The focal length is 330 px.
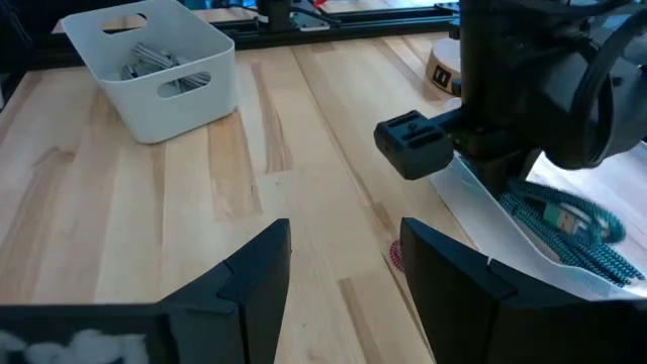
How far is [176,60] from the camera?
1.479ft

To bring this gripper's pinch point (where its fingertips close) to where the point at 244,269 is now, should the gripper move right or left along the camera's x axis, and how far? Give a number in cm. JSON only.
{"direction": "left", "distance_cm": 2.7}

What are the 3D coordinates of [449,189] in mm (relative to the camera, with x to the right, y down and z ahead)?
(128, 8, 331)

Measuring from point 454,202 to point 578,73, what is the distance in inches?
6.55

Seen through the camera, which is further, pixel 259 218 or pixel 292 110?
pixel 292 110

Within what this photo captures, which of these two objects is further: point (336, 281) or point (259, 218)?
point (259, 218)

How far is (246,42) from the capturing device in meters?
0.516

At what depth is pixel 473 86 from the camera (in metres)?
0.214

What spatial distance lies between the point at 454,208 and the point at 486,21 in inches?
6.95

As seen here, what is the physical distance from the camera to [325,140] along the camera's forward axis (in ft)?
1.239

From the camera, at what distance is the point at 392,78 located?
0.479m

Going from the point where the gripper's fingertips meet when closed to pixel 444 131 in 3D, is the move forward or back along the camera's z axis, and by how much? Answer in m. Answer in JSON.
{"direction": "forward", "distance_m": 0.093}

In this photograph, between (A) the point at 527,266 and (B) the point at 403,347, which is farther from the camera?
(A) the point at 527,266

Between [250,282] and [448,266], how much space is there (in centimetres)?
4.8

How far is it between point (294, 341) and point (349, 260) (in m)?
0.077

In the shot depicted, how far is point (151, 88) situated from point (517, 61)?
0.306 m

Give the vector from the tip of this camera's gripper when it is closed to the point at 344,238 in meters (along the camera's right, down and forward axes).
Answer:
(0.009, 0.031, 0.179)

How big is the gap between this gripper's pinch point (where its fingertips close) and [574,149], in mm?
146

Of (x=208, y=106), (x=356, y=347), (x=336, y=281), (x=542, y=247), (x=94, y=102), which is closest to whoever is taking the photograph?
(x=356, y=347)

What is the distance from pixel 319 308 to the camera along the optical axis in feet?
0.800

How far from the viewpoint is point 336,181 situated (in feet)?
1.096

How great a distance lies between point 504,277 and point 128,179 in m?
0.344

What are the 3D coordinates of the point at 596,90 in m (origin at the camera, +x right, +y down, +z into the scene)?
(0.134, -0.044, 0.159)

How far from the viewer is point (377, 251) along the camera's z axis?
279 millimetres

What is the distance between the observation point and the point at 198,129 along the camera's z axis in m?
0.381

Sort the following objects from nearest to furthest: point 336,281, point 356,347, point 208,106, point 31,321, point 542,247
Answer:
point 31,321 < point 356,347 < point 336,281 < point 542,247 < point 208,106

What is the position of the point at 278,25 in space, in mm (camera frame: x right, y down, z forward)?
(-69, -248, 523)
